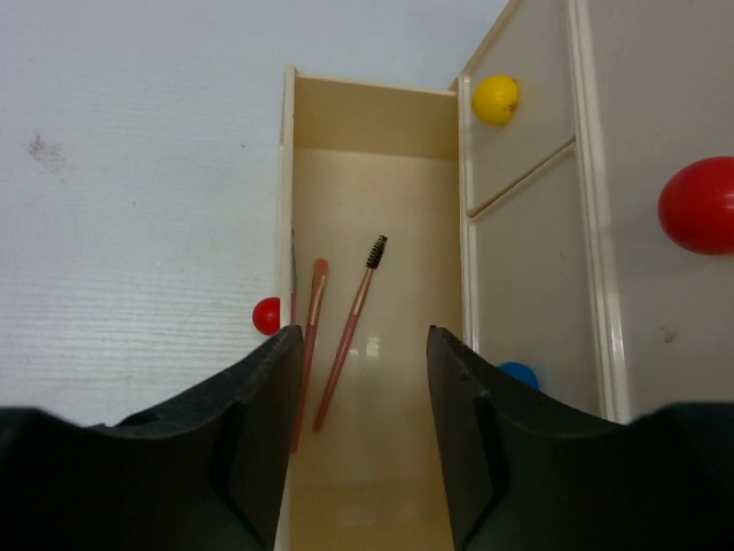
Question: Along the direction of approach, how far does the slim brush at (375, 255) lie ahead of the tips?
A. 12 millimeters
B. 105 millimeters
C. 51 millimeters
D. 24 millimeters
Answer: B. 105 millimeters

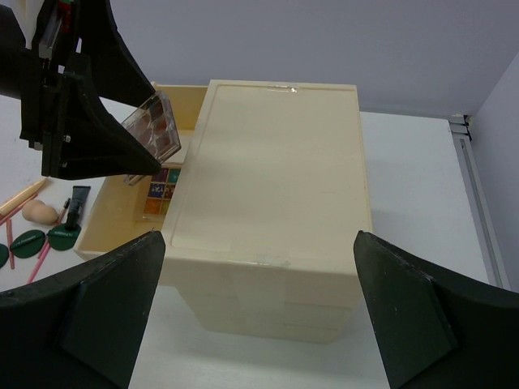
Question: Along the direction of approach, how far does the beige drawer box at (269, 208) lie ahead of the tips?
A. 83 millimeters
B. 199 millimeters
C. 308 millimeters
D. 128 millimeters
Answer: A. 83 millimeters

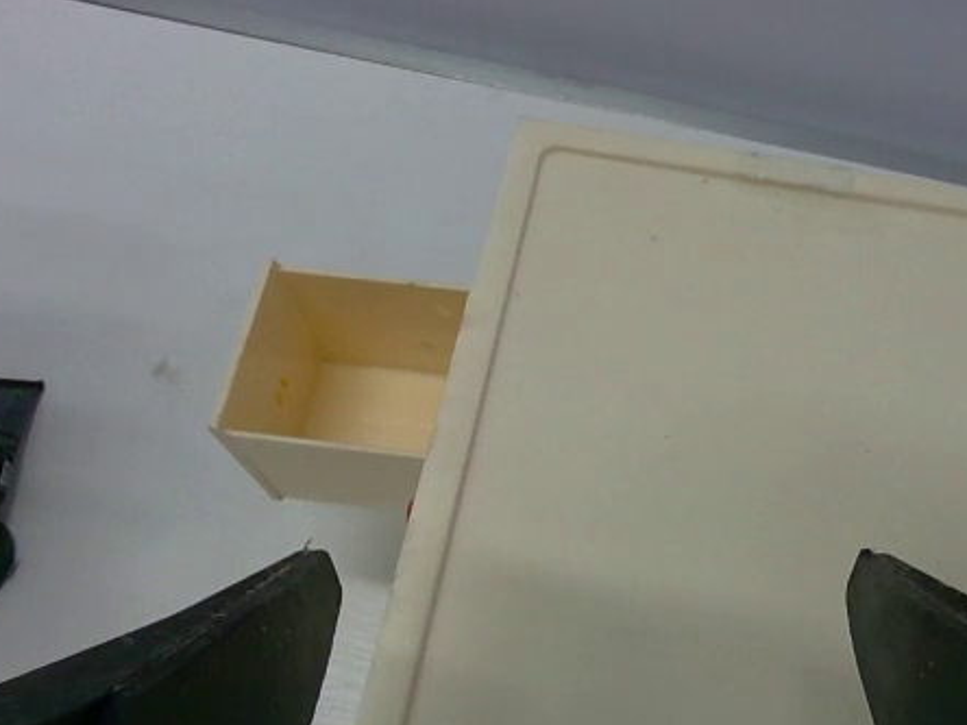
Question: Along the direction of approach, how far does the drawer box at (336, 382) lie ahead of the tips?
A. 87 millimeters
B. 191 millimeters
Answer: B. 191 millimeters

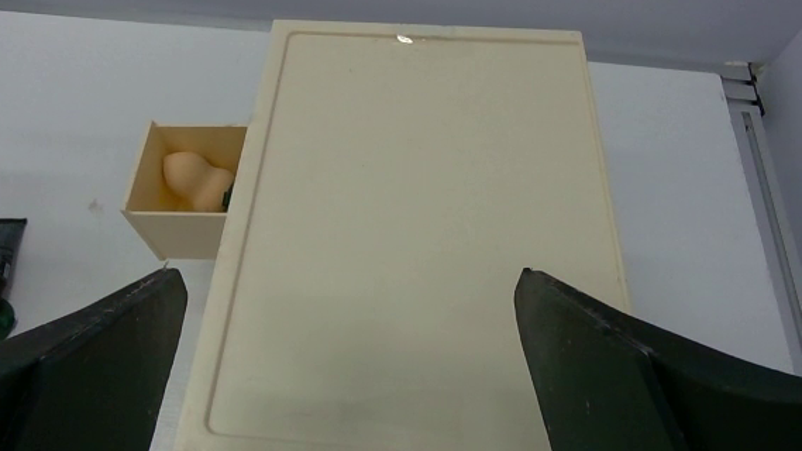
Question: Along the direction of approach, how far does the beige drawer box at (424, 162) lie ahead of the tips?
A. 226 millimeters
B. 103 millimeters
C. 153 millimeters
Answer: B. 103 millimeters

